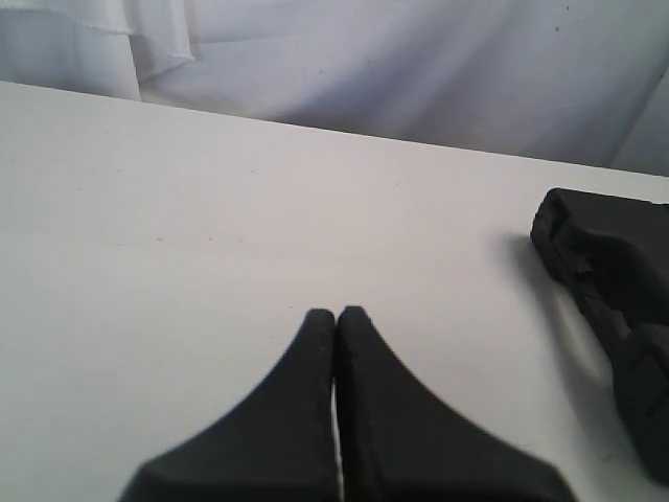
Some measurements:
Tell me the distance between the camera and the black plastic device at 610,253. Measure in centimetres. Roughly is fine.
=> It's 42 centimeters away.
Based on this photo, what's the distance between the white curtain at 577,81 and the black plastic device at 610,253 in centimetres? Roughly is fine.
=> Just about 50 centimeters.
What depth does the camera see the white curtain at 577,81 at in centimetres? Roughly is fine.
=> Its depth is about 83 centimeters.
